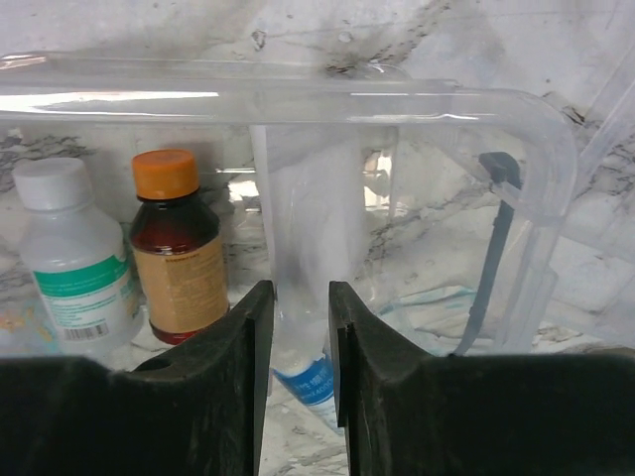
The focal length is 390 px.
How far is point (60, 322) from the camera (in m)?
0.195
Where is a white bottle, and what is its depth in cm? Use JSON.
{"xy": [71, 245], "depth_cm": 18.0}
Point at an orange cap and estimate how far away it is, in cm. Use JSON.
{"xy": [166, 174], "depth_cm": 17.4}
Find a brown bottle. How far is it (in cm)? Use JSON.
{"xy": [175, 233], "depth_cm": 18.2}
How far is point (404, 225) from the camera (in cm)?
24.0
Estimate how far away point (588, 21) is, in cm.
19.3
